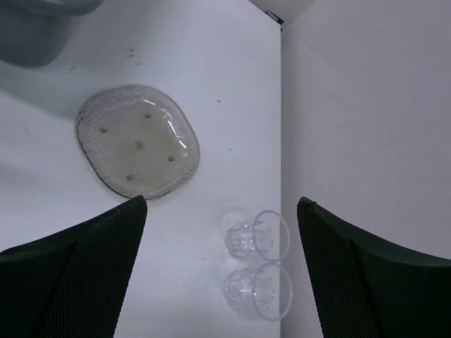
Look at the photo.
Query: To center the gripper on the plastic bin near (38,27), go left or right?
1. left 2. right
Result: 1
Query: Compute the depth of the plastic bin in camera coordinates.
1. 9.1 inches 2. 4.4 inches
Result: 1
